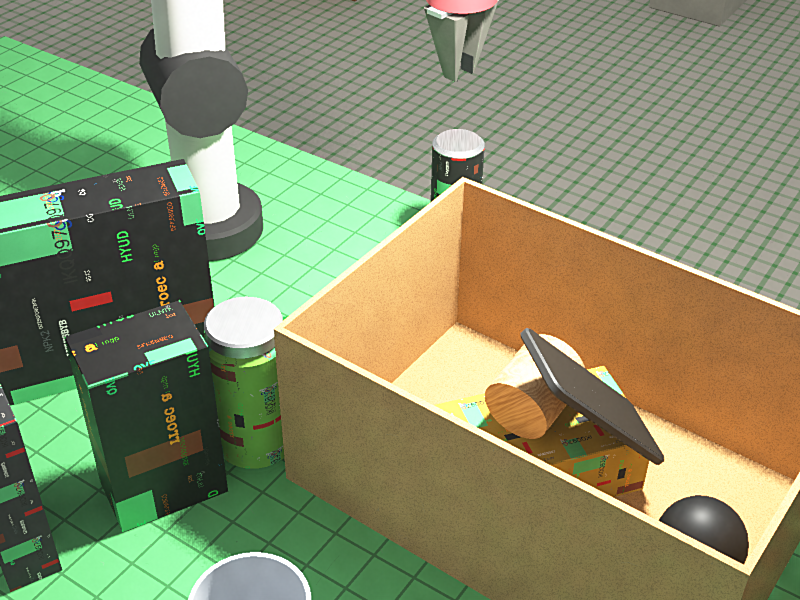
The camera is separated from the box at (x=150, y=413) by 0.837 m.
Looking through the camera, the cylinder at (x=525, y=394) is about 0.854 m away.
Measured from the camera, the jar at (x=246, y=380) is 0.879 m away.
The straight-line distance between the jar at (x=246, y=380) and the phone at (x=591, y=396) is 0.271 m.
